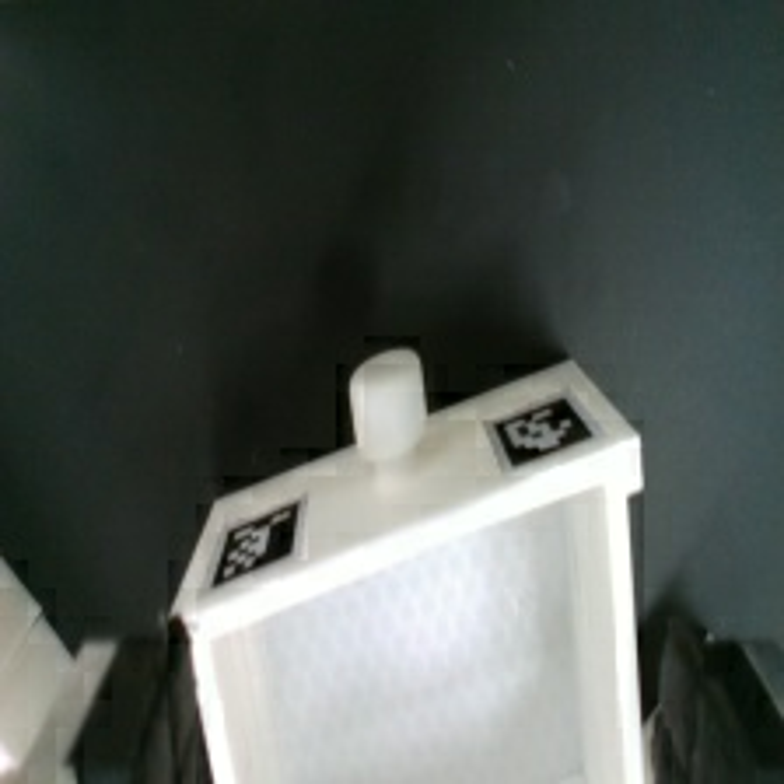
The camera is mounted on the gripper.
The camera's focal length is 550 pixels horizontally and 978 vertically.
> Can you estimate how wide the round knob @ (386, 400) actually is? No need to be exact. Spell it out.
two centimetres
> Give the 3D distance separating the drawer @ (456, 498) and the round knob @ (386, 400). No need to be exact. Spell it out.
two centimetres
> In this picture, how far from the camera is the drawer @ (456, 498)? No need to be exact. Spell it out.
thirteen centimetres
